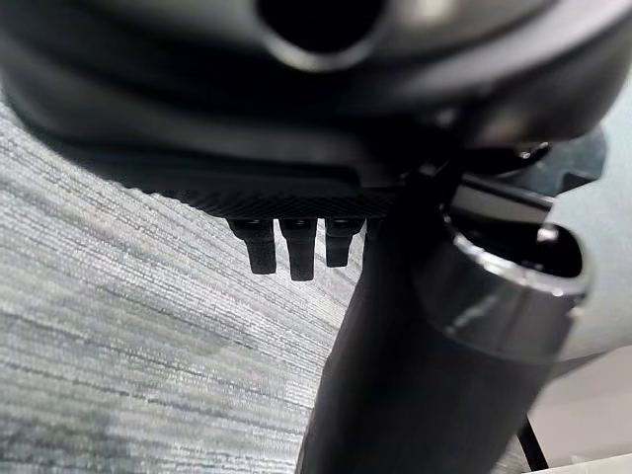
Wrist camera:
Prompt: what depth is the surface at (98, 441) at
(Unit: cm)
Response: 16.1

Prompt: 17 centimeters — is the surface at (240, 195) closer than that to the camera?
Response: Yes.

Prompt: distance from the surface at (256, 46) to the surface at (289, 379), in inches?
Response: 11.4

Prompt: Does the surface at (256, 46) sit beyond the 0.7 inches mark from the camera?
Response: Yes.

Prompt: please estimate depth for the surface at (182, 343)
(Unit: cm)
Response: 22.2

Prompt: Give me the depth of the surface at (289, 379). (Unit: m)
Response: 0.287

